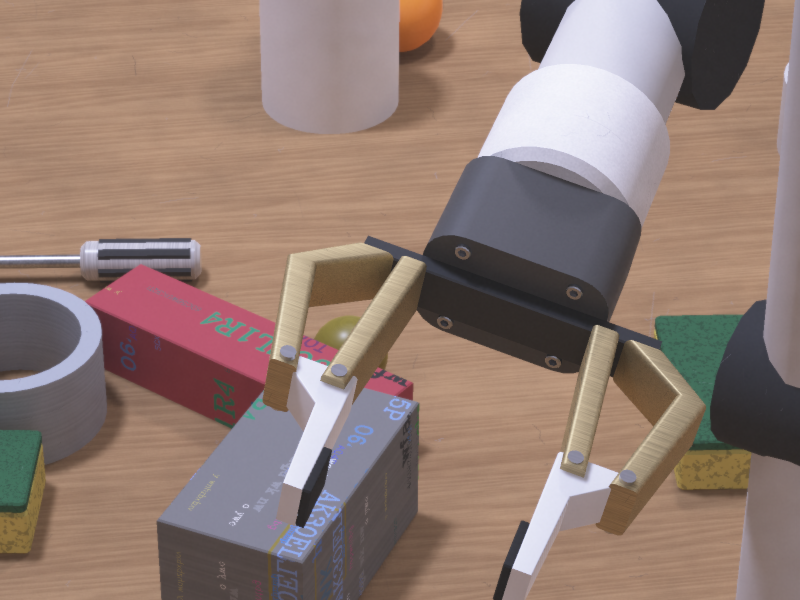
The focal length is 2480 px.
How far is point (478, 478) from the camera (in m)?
1.226
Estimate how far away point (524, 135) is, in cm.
73.9
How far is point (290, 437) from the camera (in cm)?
114.2
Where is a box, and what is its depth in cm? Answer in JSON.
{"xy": [276, 557], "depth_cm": 107.4}
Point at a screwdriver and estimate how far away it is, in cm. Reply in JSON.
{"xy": [121, 258], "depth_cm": 135.4}
